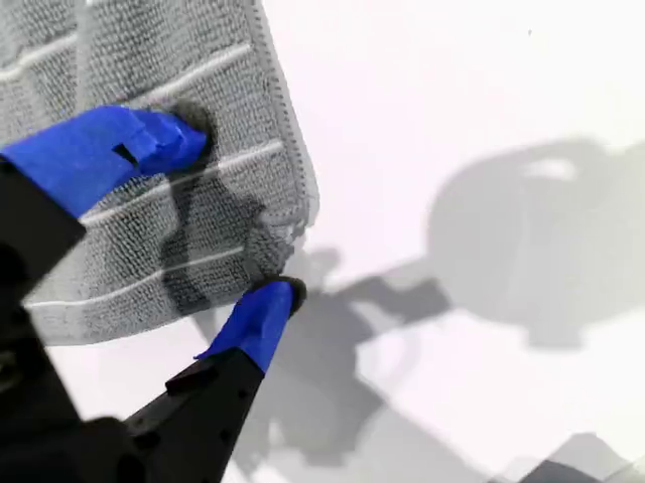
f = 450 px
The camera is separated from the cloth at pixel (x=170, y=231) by 15.6cm.
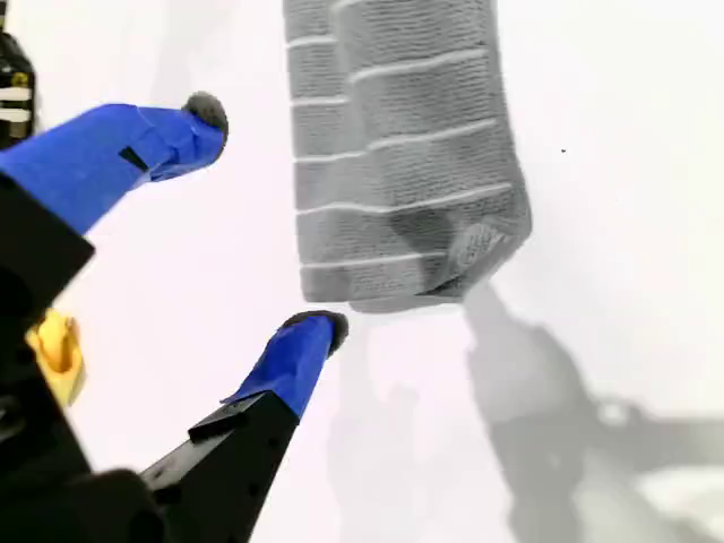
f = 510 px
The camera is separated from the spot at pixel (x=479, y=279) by 21.3cm.
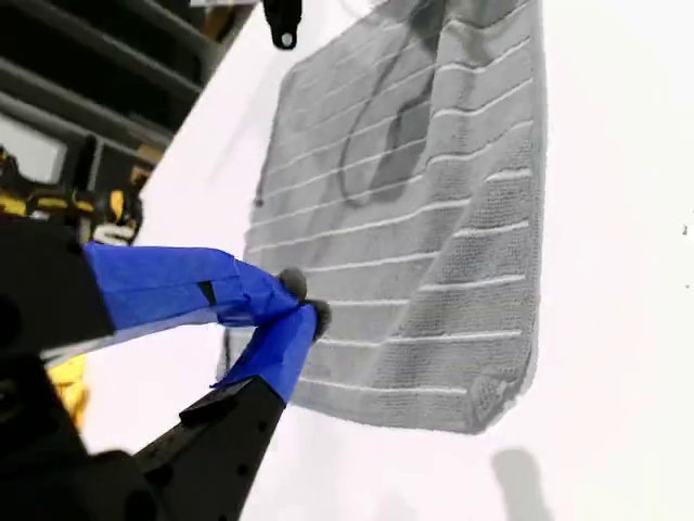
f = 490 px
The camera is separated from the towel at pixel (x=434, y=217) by 26.0cm.
